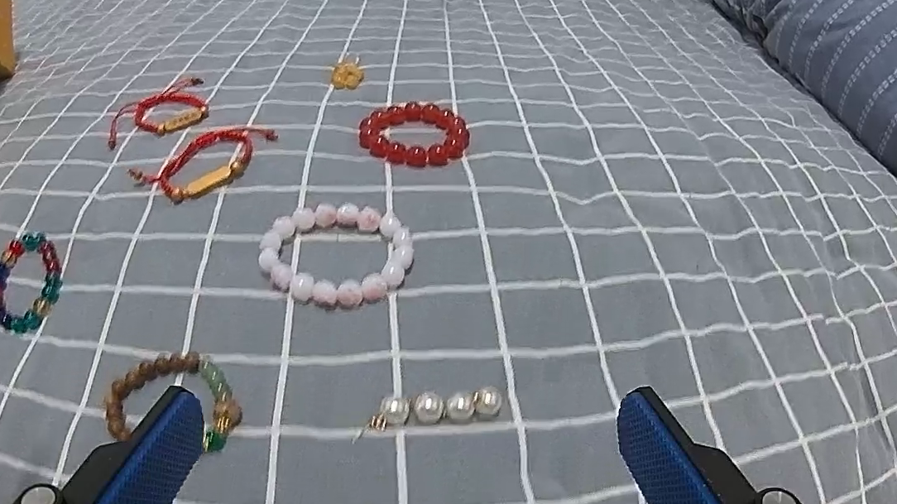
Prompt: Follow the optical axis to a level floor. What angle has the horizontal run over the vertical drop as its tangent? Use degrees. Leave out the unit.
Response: 45

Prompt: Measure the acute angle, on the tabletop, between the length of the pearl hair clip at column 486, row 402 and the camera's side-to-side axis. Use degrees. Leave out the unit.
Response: 11

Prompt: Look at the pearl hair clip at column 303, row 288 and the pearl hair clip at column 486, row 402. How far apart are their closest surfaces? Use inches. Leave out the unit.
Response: 2.1

